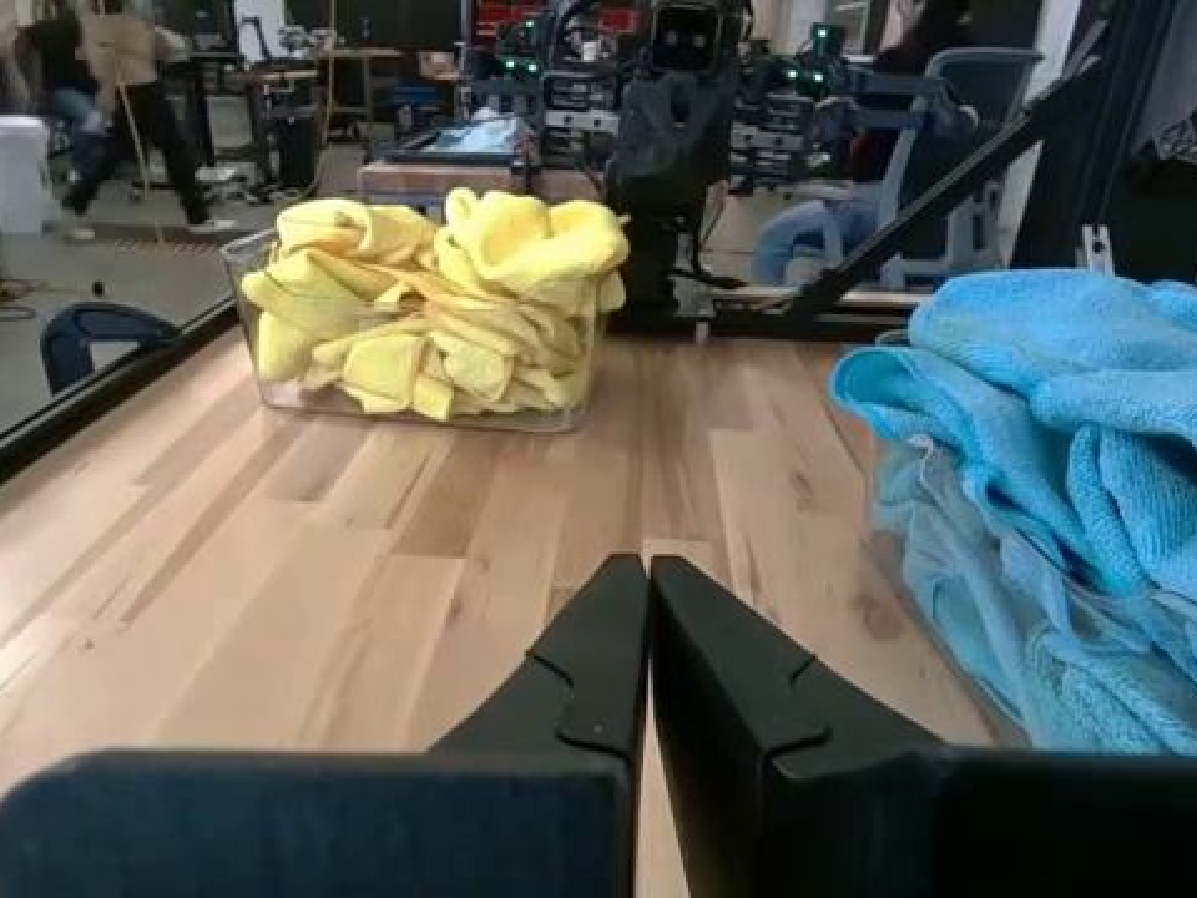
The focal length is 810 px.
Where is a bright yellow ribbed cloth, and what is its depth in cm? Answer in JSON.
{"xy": [420, 315], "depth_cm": 51.8}
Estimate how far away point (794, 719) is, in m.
0.06
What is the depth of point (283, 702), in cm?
31.2
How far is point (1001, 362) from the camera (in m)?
0.31
